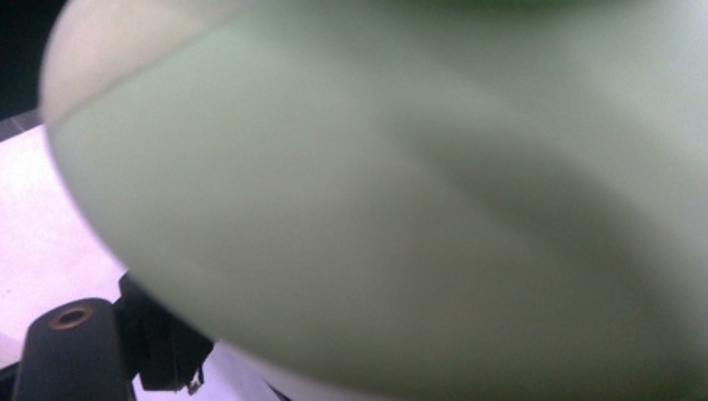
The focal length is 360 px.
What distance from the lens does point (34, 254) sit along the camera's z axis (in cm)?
26.8

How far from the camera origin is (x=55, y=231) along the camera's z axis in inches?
11.03

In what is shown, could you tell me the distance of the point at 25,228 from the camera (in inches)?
11.02

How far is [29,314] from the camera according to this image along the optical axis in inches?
9.59

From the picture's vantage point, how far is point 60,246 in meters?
0.273

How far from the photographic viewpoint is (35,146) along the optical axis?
0.327m
